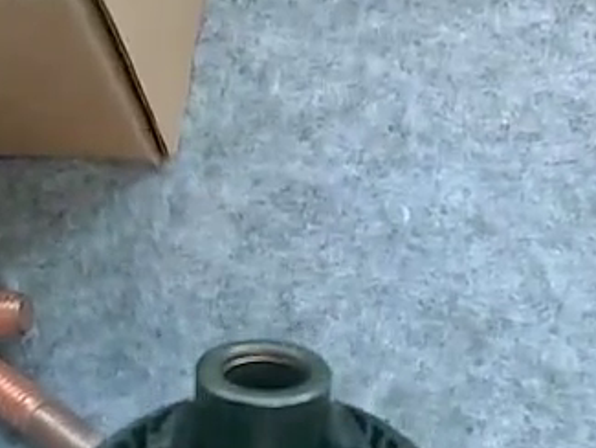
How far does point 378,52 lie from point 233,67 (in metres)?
0.036

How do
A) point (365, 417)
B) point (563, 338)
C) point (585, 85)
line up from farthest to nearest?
point (585, 85), point (563, 338), point (365, 417)

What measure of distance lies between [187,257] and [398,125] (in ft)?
0.192

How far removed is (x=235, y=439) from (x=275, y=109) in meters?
0.109

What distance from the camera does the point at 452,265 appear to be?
0.181m

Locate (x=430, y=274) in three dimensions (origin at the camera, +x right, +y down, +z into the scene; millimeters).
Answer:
(29, 11, 181)

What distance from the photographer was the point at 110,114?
0.180 metres

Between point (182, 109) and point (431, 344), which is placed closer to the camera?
point (431, 344)

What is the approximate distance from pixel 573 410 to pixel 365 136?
7.7 centimetres

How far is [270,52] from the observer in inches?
8.32

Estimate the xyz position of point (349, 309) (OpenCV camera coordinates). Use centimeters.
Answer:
(1.1, 1.8, 17.9)

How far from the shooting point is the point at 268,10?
0.713ft

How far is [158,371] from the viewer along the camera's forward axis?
6.94 inches

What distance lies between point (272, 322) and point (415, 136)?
0.056 metres

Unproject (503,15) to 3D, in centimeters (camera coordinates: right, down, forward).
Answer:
(5.1, -5.2, 21.0)

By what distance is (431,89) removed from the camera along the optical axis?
0.202m

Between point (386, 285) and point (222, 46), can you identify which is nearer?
point (386, 285)

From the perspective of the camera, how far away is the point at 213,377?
4.49 inches

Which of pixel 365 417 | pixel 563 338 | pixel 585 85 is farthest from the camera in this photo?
pixel 585 85

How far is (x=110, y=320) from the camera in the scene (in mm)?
183

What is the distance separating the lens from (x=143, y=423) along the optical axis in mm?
117

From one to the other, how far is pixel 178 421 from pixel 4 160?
4.30 inches

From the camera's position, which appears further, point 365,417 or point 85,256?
point 85,256
